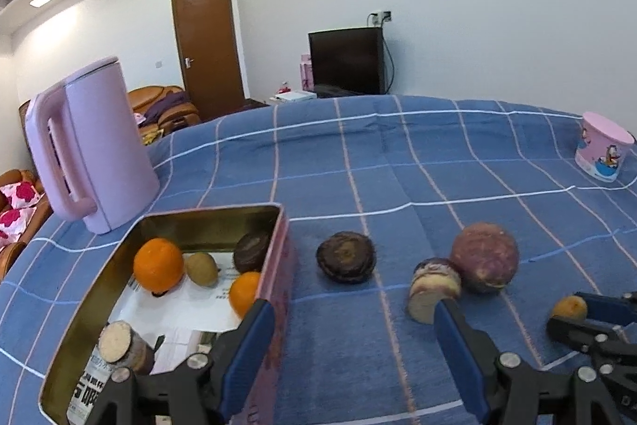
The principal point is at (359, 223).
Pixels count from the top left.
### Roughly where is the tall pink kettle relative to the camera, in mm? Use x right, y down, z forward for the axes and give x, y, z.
(-302, -68, 255)

